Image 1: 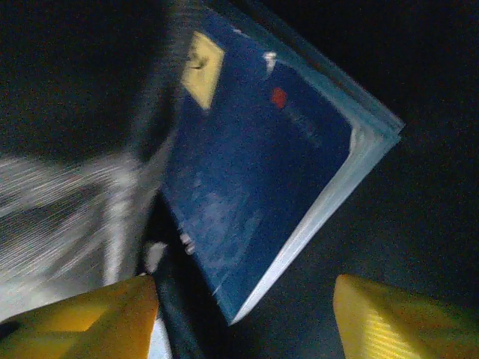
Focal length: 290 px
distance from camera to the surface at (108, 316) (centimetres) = 6.6
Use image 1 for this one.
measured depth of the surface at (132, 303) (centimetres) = 7.5
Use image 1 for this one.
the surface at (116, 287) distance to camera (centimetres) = 8.2
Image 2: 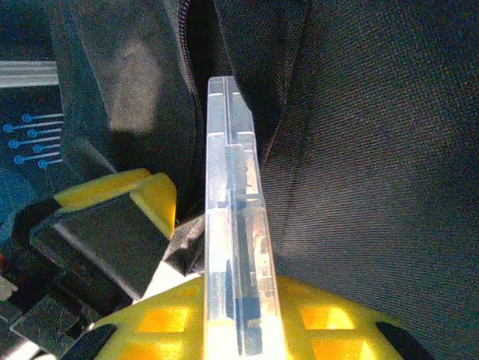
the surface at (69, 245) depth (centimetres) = 13.2
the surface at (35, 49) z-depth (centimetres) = 62.6
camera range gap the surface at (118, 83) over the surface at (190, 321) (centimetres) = 11.4
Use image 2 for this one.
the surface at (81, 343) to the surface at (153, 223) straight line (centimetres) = 10.3
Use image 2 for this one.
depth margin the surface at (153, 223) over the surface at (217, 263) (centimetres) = 9.0
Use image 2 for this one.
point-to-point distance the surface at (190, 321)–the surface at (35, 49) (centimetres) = 77.5
